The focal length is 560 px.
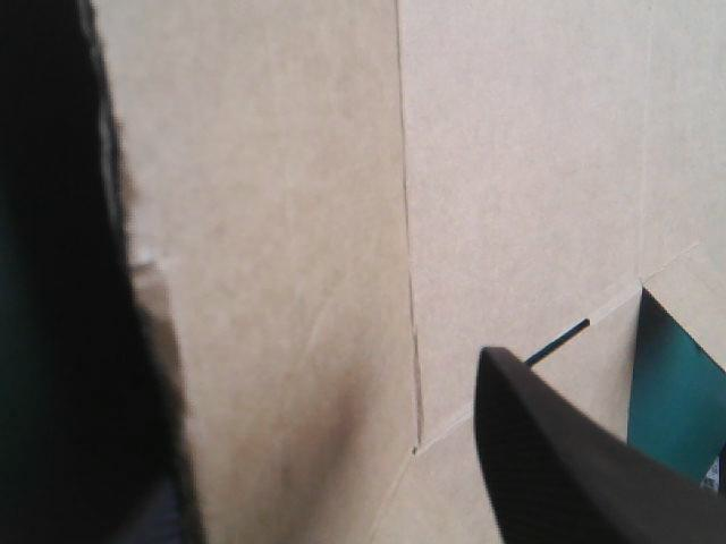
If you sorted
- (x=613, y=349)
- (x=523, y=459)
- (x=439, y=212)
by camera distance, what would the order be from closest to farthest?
(x=523, y=459) < (x=439, y=212) < (x=613, y=349)

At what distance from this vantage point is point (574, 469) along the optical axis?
0.073 meters

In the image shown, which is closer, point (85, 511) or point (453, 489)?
point (85, 511)

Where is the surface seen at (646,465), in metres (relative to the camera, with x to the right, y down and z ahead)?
(0.038, 0.029, 0.075)

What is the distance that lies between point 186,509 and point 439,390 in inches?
4.61

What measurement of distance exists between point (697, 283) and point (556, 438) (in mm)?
299

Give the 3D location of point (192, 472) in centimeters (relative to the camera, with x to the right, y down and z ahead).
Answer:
(-2.4, 3.3, 8.2)

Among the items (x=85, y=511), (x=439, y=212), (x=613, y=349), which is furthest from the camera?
(x=613, y=349)

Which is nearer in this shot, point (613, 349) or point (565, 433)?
point (565, 433)

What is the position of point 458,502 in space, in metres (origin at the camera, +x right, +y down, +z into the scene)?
(0.036, 0.093, 0.203)

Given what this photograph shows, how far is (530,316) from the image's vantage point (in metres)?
0.221

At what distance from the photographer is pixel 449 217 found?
173mm

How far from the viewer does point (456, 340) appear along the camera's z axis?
18.7 centimetres

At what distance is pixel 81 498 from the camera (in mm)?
68

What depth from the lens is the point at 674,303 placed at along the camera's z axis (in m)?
0.305

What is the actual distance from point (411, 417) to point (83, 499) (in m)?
0.121

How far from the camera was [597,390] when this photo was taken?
0.279 meters

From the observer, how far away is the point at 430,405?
0.182m

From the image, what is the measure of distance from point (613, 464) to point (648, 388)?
0.289m

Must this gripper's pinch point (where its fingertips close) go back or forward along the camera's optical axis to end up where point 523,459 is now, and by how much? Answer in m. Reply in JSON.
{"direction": "back", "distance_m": 0.029}

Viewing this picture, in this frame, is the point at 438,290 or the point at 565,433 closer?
the point at 565,433

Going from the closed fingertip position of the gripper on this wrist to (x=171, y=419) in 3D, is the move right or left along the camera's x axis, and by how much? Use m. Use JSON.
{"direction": "left", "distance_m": 0.030}

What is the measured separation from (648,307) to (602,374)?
5.4 centimetres

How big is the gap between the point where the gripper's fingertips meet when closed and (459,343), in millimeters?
76

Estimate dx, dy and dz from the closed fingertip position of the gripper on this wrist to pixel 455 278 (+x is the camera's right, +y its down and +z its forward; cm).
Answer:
(3.0, -2.1, 6.1)

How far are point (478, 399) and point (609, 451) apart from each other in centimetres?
3.9

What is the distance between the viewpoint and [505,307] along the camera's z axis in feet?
0.678
